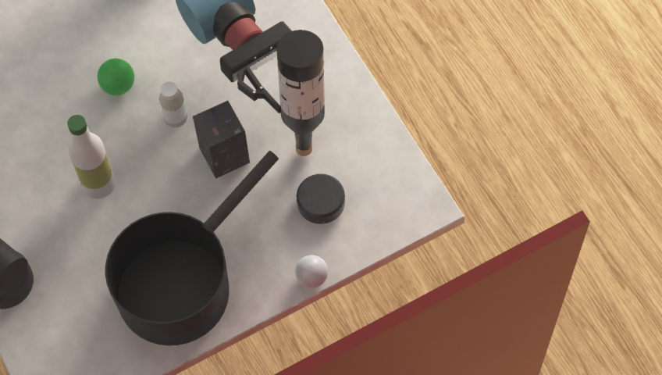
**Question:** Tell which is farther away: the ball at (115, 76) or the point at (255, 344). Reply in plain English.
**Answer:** The point at (255, 344), I'd say.

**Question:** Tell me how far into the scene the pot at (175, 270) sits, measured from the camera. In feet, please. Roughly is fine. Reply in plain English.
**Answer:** 9 ft from the camera.

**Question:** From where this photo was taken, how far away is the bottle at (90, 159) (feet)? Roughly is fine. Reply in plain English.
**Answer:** I'd say 8 ft.

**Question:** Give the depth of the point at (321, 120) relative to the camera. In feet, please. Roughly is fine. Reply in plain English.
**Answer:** It's roughly 8 ft from the lens.

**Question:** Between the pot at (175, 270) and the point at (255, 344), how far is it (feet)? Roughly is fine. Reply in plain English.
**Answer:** 2 ft

